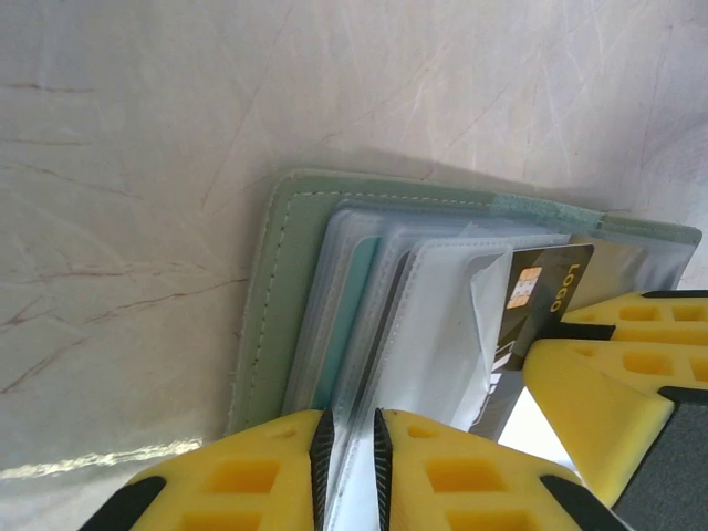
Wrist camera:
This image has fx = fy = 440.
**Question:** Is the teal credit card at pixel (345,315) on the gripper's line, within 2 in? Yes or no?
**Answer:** yes

